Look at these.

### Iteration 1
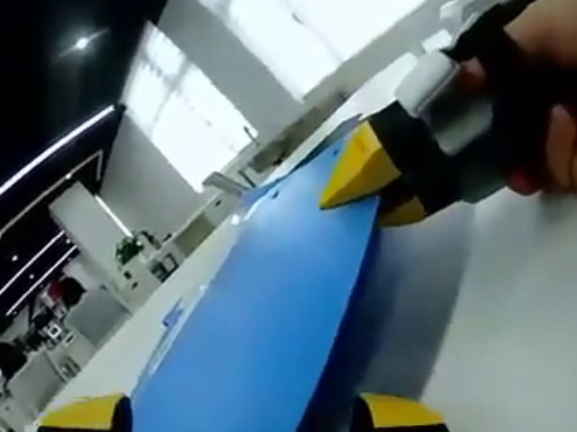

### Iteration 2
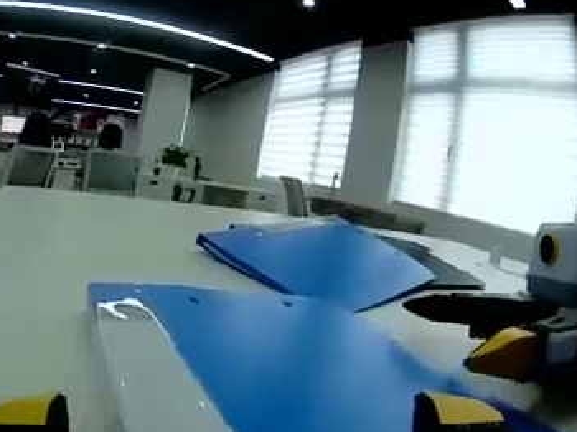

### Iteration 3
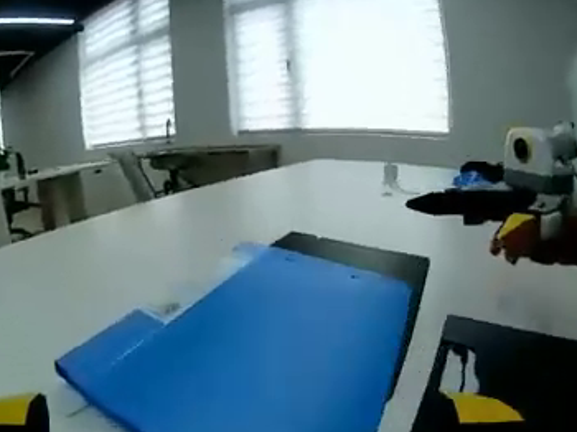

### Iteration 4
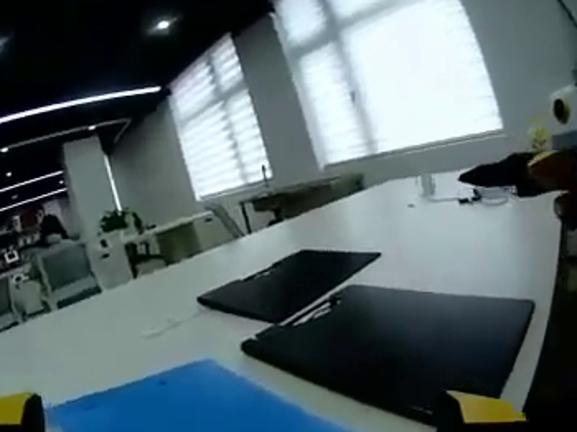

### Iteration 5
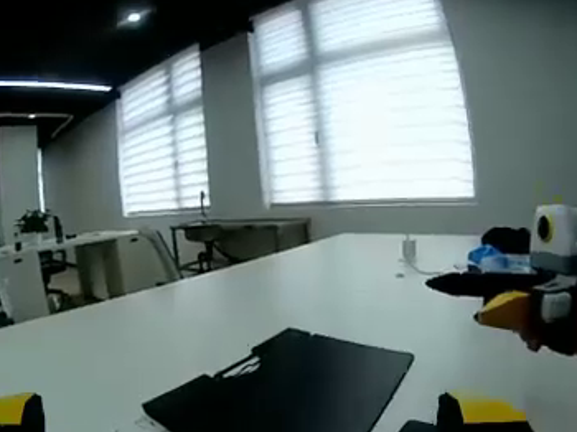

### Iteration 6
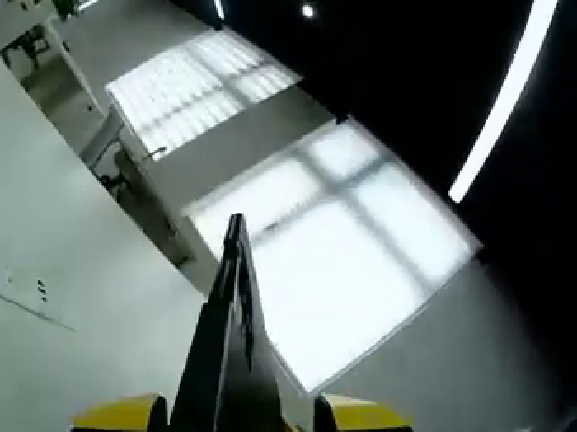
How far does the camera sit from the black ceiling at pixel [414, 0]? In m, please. 2.029 meters from the camera.
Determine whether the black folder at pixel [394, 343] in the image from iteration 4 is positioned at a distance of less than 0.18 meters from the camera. nope
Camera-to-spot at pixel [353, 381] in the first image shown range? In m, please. Around 0.163 meters.
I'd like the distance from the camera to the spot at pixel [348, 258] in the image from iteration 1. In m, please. Estimated at 0.141 meters.
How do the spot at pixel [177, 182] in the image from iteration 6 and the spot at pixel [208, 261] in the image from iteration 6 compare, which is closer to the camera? The spot at pixel [208, 261] in the image from iteration 6 is nearer.
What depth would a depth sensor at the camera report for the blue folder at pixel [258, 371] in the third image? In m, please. The blue folder at pixel [258, 371] in the third image sits about 0.254 meters away.
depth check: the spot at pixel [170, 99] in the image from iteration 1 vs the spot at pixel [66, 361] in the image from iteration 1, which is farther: The spot at pixel [170, 99] in the image from iteration 1, I'd say.
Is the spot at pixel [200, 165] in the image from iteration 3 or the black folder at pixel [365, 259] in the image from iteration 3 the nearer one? The nearer one is the black folder at pixel [365, 259] in the image from iteration 3.
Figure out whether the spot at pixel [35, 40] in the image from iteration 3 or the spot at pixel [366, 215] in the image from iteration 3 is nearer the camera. The spot at pixel [366, 215] in the image from iteration 3 is closest.
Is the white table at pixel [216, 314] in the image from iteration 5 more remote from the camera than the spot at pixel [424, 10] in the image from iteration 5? nope
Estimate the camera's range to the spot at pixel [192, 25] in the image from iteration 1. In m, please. Maybe 2.927 meters.
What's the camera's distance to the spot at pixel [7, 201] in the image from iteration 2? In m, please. Estimated at 0.523 meters.
